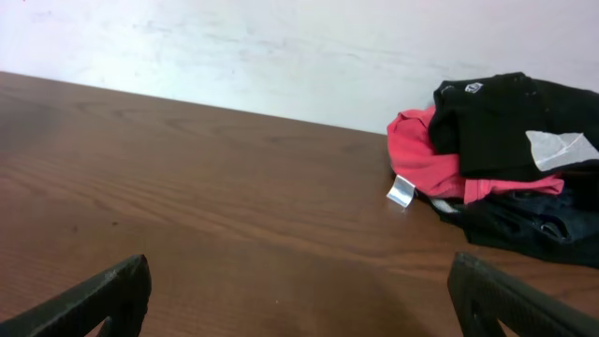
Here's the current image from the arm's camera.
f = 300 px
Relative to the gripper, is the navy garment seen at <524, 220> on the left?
no

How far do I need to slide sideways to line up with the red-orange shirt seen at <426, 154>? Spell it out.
right: one hundred seventy-three millimetres

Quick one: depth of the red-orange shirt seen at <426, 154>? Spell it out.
four hundred eleven millimetres

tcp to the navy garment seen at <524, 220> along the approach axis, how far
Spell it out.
two hundred fourteen millimetres

